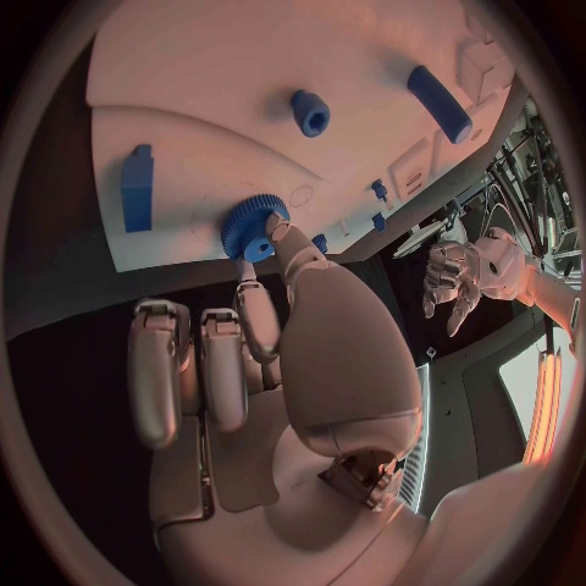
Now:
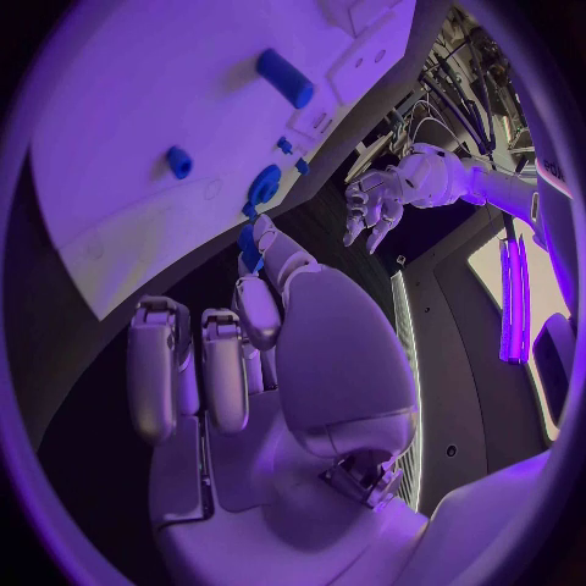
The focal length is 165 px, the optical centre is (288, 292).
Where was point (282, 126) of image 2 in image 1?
[385, 168]
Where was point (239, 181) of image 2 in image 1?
[326, 206]
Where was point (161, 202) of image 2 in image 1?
[248, 170]
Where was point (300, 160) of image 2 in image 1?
[379, 214]
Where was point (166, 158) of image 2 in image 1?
[288, 106]
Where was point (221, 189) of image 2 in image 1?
[307, 204]
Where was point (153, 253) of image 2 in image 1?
[209, 232]
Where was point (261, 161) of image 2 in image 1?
[352, 197]
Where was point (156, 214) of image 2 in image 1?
[235, 183]
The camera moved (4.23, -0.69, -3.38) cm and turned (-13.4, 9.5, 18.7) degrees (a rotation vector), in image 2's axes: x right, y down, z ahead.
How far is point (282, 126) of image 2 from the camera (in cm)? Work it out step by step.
In image 1: (385, 168)
Lens distortion: too large to triangulate
Depth by eye ~ 15.0 cm
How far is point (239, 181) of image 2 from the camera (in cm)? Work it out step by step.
In image 1: (326, 206)
Lens distortion: too large to triangulate
Depth by eye ~ 17.9 cm
